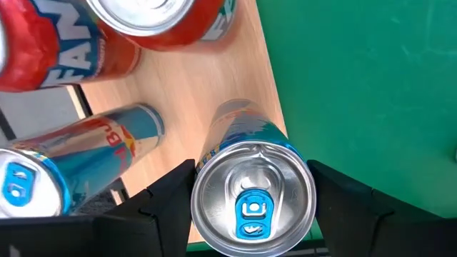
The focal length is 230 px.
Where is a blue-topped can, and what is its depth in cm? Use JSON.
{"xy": [253, 204], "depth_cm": 8.7}
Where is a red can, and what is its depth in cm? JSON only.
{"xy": [62, 48], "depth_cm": 13.6}
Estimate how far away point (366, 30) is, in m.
0.247
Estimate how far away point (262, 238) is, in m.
0.091
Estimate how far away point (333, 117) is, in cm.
27.7
